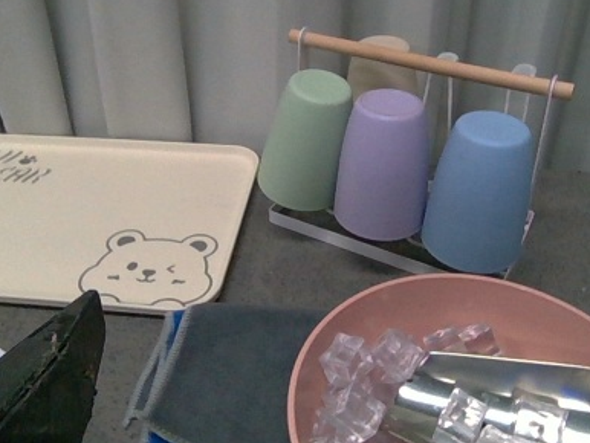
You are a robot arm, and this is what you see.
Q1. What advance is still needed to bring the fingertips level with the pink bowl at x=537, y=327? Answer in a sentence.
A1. Looking down the gripper's axis, the fingertips are behind the pink bowl at x=537, y=327 by 0.203 m.

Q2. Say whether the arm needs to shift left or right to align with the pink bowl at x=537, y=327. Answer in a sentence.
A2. To grasp the pink bowl at x=537, y=327, the jaws have to slide right.

